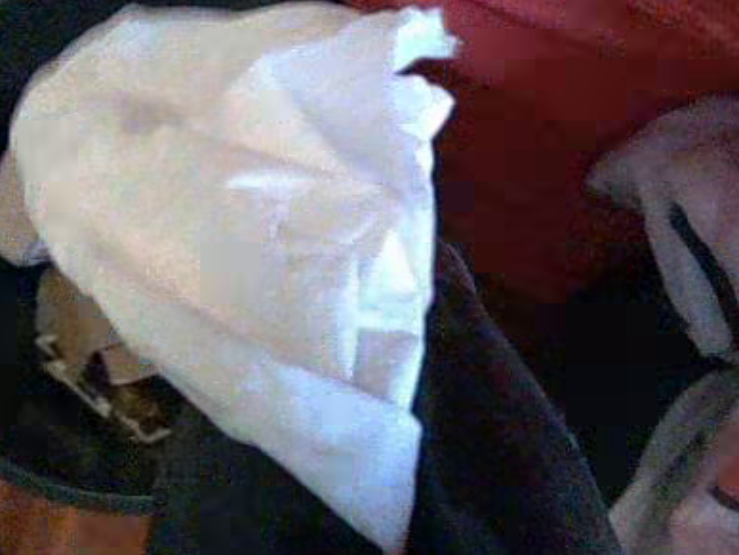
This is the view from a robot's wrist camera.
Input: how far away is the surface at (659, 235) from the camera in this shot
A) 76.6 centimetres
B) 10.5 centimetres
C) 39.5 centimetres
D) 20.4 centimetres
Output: C
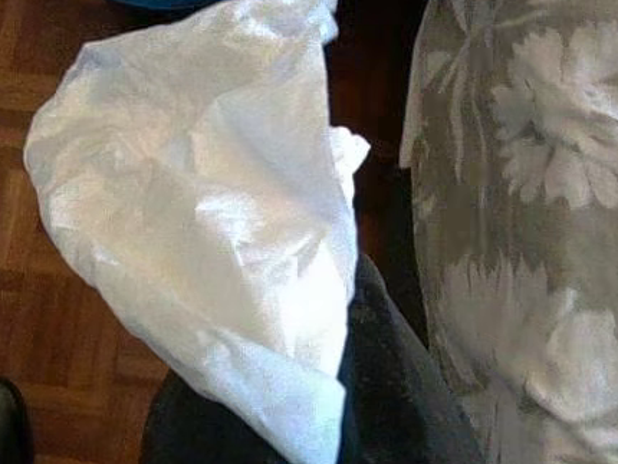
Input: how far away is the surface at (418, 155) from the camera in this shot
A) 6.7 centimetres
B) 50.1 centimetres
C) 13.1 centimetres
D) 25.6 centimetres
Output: B
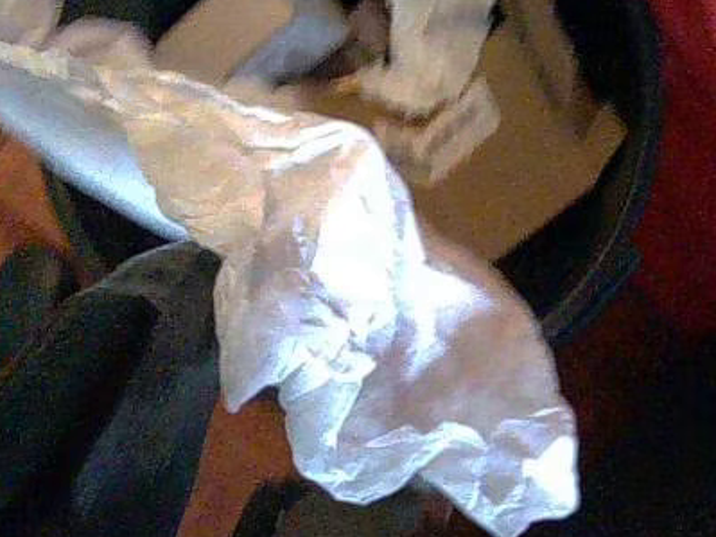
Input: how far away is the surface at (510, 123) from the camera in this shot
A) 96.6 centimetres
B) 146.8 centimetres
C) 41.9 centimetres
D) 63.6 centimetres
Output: C
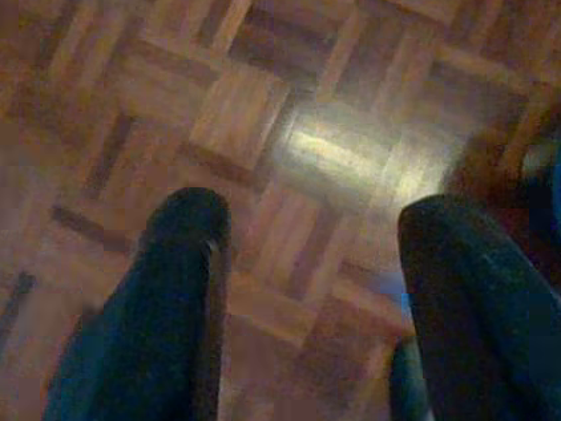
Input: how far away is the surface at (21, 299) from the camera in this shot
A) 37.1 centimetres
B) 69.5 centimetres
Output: B
